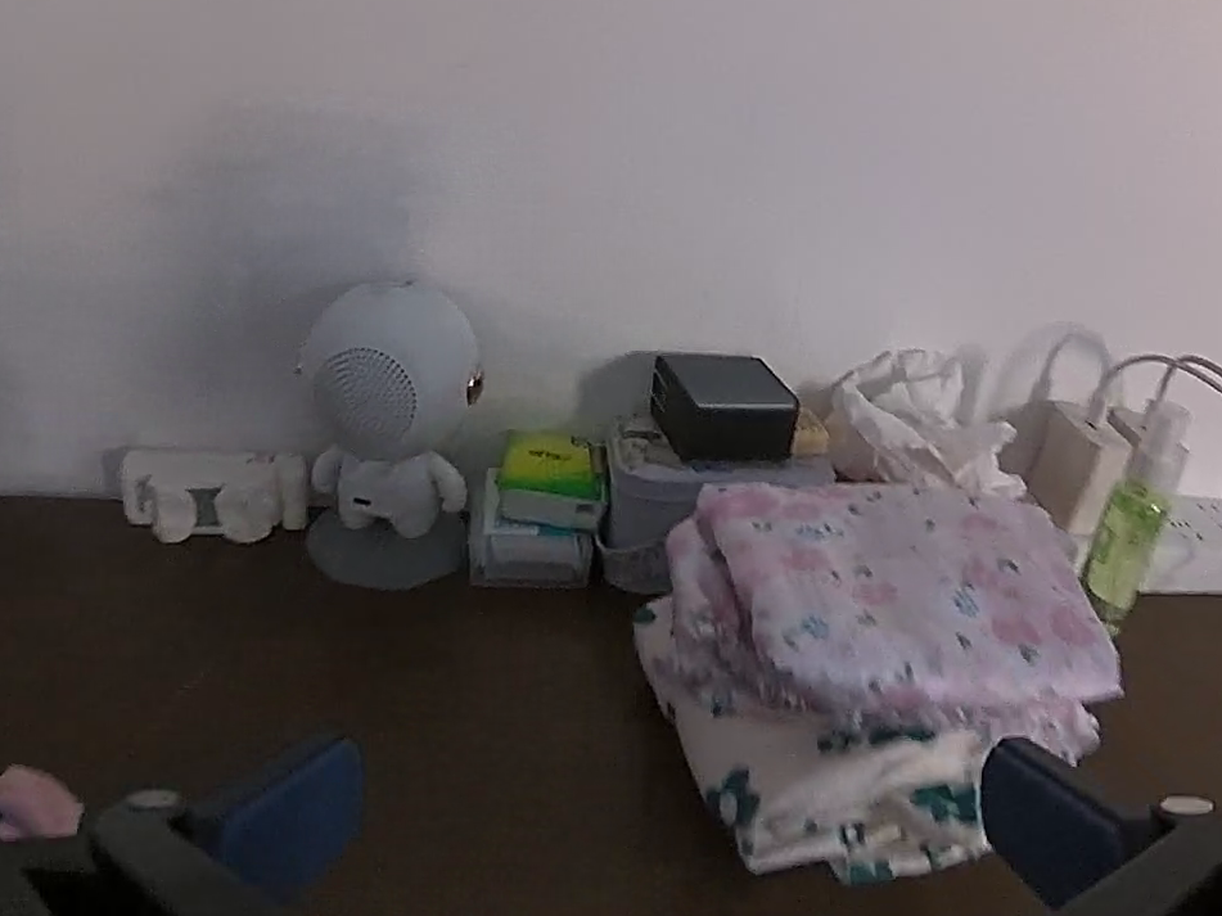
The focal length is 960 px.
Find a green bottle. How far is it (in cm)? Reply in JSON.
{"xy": [1133, 520], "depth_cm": 44.2}
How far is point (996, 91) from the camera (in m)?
0.425
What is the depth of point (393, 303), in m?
0.400
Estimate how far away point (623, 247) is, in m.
0.451
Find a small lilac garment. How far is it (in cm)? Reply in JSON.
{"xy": [855, 601], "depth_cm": 31.4}
